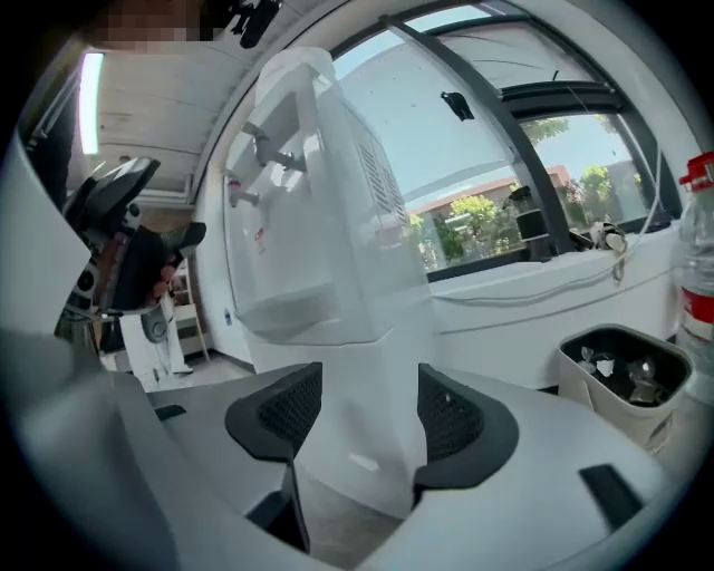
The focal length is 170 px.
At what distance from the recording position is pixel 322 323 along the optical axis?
0.153 m

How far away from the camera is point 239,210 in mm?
284

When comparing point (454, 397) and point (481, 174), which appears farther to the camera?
point (481, 174)

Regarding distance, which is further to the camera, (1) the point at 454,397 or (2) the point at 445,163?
(2) the point at 445,163

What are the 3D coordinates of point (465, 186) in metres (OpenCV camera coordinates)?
(0.432, -0.415, 0.595)

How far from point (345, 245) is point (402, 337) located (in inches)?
4.55

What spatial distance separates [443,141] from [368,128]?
0.536 m

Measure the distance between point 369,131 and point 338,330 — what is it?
0.423 meters

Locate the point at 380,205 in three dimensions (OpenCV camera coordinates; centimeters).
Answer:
(2.4, -11.2, 22.7)

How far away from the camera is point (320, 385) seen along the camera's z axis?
0.091 meters

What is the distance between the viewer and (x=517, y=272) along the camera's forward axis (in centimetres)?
32.9

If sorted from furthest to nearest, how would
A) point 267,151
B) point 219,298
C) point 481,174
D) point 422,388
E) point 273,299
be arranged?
point 219,298
point 481,174
point 267,151
point 273,299
point 422,388

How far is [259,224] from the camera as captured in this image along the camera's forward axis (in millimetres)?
257

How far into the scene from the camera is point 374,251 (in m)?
0.171

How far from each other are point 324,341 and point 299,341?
4.0 cm

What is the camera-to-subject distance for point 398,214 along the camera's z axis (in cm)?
30.3

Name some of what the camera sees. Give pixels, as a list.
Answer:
- strip light (87, 100)

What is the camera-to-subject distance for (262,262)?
256 mm
